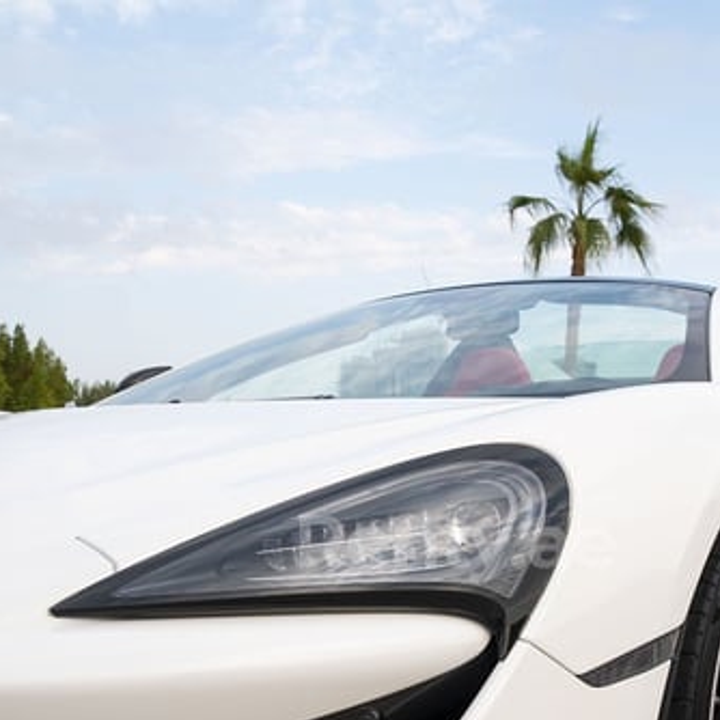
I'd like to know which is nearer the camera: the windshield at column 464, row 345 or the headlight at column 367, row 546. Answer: The headlight.
